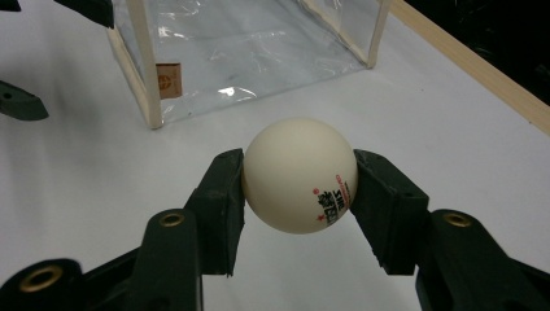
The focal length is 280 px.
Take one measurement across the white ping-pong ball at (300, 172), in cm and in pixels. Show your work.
Real size: about 3.3 cm
Edge pixels: (300, 118), (300, 233)
Apparent size = 233 - 118 = 115 px
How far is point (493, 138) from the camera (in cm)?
28.1
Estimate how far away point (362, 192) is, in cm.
8.6
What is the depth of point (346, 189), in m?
0.075
